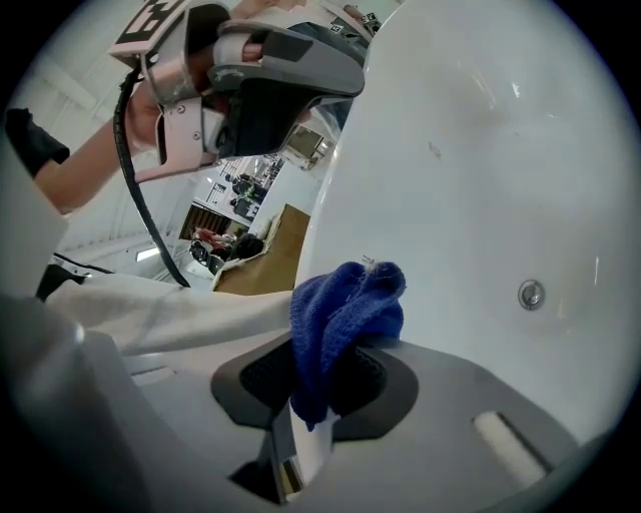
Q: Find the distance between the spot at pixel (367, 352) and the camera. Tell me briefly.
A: 65 mm from the camera.
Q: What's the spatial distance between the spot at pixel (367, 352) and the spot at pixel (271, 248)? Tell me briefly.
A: Roughly 818 mm.
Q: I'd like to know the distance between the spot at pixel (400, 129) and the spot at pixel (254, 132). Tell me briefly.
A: Best guess: 364 mm.
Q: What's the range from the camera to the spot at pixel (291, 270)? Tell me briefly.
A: 871 mm or so.
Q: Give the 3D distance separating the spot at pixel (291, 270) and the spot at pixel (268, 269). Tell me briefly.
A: About 134 mm apart.
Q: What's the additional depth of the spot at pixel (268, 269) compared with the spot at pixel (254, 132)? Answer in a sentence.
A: Depth difference is 712 mm.
